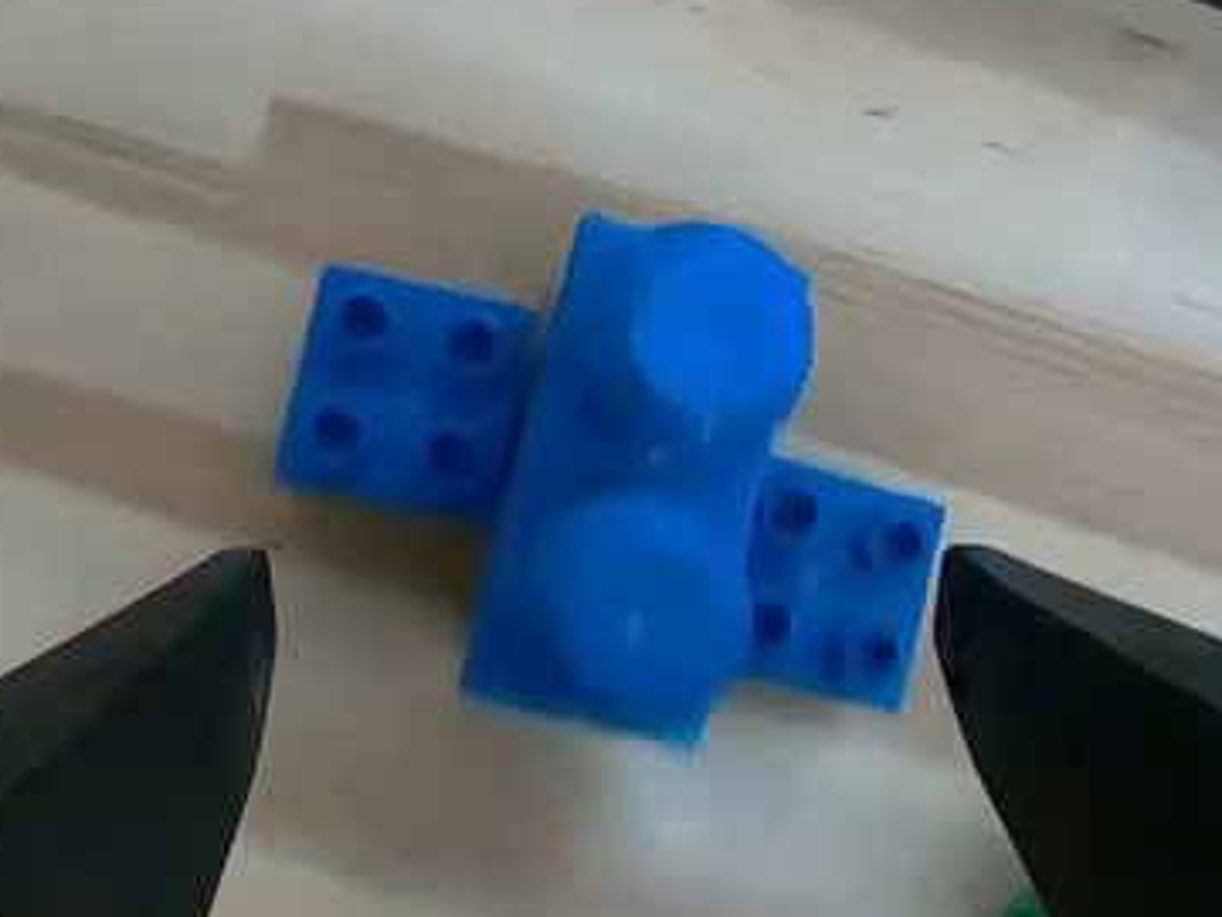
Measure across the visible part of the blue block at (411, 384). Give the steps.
Actual size ≈ 3.2 cm
Edges: (384, 503), (434, 285)
Size in the image = sqrt((434 - 384)^2 + (503 - 285)^2) = 224 px
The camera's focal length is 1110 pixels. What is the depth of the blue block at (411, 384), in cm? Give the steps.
Distance from the camera = focal length * actual size / size in the image = 1110 * 3.2 / 224 = 15.9 cm
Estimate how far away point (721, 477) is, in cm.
13.0
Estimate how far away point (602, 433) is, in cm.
12.8
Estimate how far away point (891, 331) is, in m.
0.187
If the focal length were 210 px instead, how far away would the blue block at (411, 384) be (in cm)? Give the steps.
Distance from the camera = focal length * actual size / size in the image = 210 * 3.2 / 224 = 3.0 cm
